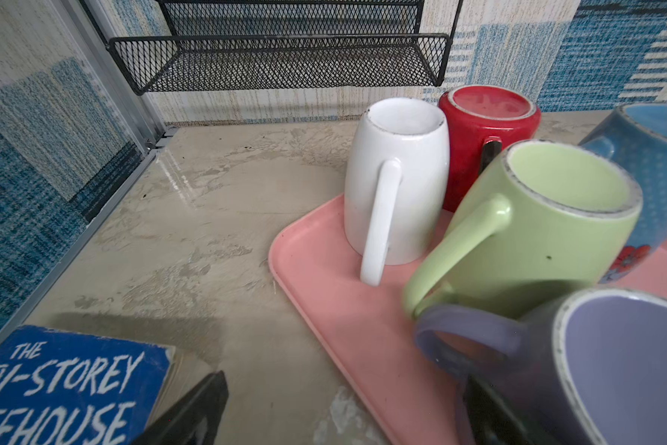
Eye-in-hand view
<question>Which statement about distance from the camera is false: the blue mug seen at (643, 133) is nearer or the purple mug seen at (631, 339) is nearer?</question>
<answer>the blue mug is nearer</answer>
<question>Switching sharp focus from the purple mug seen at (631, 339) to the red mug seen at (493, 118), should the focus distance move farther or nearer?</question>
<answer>farther</answer>
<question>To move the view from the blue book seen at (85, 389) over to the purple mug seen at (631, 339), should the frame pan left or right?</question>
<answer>right</answer>
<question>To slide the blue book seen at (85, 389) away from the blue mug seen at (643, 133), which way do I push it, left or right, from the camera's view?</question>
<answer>left</answer>
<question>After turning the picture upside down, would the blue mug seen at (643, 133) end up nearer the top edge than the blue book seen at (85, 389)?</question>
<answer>no</answer>
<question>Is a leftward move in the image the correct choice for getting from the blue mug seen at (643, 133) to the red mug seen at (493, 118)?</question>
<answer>yes</answer>
